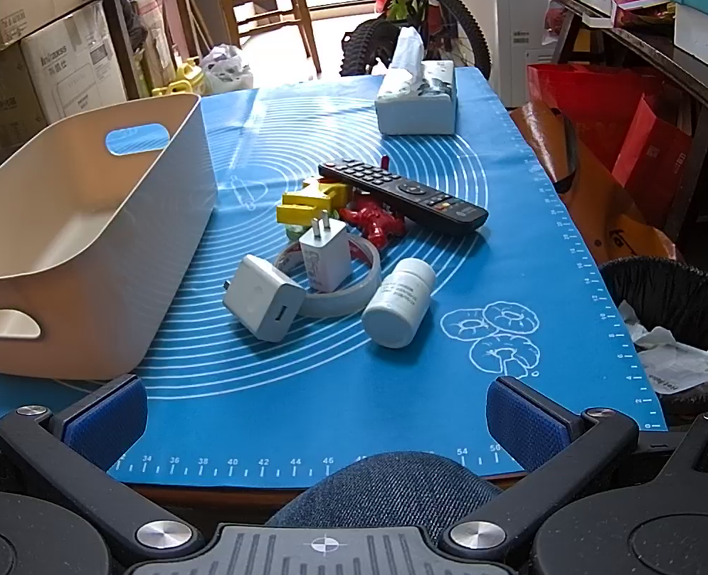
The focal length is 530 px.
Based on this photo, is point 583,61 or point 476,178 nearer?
point 476,178

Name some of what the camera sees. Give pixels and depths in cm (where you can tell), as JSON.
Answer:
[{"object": "flat white tape ring", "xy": [350, 295]}, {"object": "red toy", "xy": [371, 214], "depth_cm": 44.7}]

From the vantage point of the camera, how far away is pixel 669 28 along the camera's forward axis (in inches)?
33.17

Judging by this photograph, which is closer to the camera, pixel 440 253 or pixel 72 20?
pixel 440 253

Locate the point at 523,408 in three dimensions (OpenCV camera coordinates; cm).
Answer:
(3.9, 2.8, 11.5)

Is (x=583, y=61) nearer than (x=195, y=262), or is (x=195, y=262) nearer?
(x=195, y=262)

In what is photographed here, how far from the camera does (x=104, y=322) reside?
12.89 inches

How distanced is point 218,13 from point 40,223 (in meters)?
1.922

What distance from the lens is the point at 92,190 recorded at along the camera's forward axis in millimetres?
558

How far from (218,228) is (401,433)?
0.295 meters

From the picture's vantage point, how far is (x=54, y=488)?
2.56 inches

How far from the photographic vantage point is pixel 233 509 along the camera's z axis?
295 mm

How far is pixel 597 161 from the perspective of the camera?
0.854 meters

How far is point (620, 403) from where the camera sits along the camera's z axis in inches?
11.94

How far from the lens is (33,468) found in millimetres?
68

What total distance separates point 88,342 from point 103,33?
130.1 cm

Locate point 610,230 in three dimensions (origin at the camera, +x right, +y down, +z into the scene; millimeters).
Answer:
(423, -88, 804)

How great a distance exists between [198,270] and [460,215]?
0.760 ft
